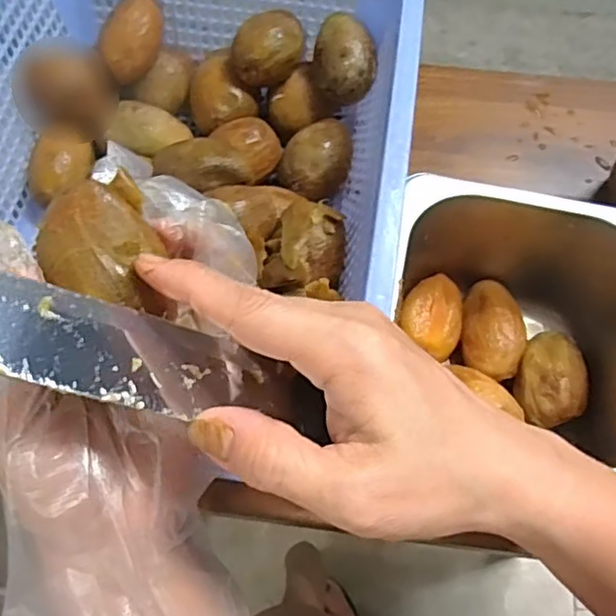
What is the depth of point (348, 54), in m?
0.438
